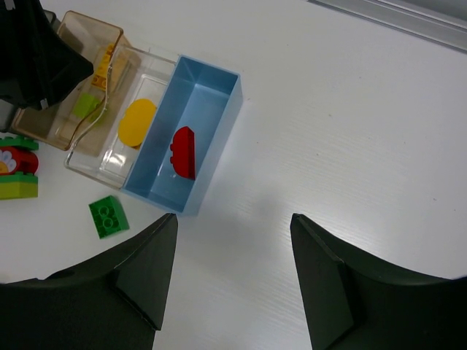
**Question:** Would a person carrying the blue bin located at 201,100 over to the green brick located at 107,213 have to move it toward the right or the left side of the photo?
**Answer:** Left.

**Question:** With respect to the image's vertical axis, is the green brick located at 107,213 displaced down or up from the blue bin located at 201,100?
**Answer:** Down.

**Question:** Would the gripper's fingertips pass the green brick located at 107,213 on a forward move of 20 centimeters?
**Answer:** Yes.

